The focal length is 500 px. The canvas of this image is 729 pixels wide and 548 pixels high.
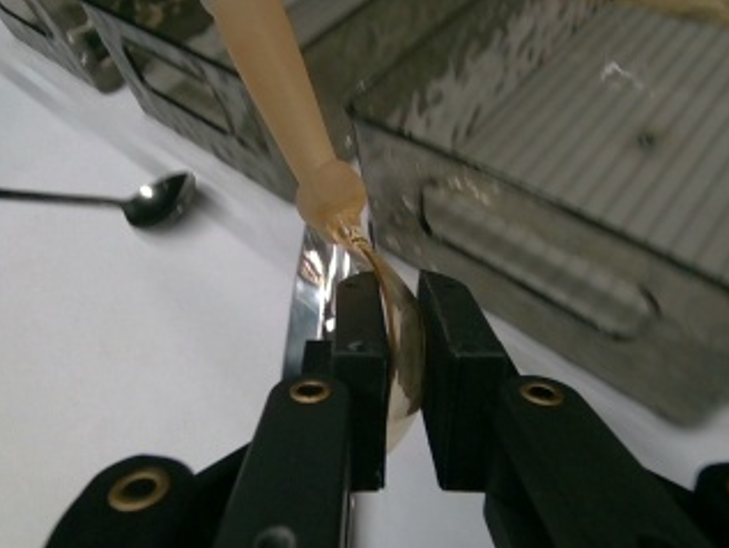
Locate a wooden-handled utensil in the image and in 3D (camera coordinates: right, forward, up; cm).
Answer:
(279, 77), at (-1.9, 11.0, 4.4)

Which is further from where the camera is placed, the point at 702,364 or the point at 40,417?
the point at 40,417

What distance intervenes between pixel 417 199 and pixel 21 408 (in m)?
0.19

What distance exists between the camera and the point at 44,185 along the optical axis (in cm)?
29.0

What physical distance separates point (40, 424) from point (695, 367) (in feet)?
0.80

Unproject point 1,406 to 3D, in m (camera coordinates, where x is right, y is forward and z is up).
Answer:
(-0.159, 0.211, -0.058)

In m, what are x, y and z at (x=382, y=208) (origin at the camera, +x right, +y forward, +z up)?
(0.007, 0.207, 0.027)

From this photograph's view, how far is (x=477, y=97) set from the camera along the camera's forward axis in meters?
0.26

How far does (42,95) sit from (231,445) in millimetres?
306

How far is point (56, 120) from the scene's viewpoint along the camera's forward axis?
0.33 m

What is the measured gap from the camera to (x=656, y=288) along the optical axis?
0.14 m

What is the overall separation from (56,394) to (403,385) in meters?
0.19

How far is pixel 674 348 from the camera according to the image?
0.15 metres

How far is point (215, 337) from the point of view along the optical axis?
0.714ft

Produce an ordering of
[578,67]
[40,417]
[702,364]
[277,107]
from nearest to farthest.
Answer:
[277,107]
[702,364]
[40,417]
[578,67]

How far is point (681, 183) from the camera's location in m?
0.24

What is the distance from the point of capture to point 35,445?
0.20 meters
